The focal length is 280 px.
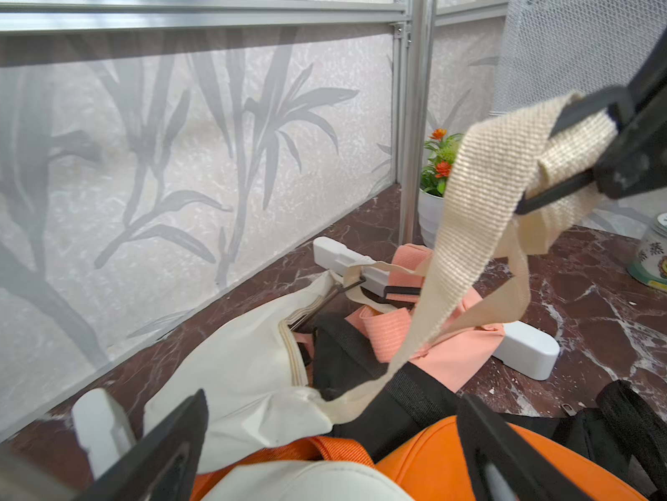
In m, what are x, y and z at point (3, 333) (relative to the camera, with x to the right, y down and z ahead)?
(-0.400, 0.094, 0.337)

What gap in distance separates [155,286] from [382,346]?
39.2cm

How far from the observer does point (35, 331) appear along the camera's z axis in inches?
14.13

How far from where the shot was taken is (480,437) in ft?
0.265

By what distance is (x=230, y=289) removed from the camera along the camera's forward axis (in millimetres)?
524

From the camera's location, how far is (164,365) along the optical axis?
0.399 metres

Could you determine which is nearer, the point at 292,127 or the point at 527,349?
the point at 527,349

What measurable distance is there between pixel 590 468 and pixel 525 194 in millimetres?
252

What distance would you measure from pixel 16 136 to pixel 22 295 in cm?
17.6

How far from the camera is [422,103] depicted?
30.3 cm

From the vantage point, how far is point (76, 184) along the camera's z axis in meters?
0.349

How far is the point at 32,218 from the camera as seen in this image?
328 millimetres

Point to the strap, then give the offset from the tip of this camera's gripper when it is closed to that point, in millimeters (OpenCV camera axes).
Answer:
(488,183), offset (53, -71, -1)

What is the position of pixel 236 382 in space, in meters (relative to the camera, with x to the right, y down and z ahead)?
(-0.096, 0.121, 0.275)

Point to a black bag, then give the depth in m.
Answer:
(349, 360), 0.276 m

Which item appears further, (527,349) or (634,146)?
(527,349)

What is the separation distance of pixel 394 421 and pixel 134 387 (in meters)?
0.343

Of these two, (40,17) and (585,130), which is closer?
(585,130)

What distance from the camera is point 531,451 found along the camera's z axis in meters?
0.068
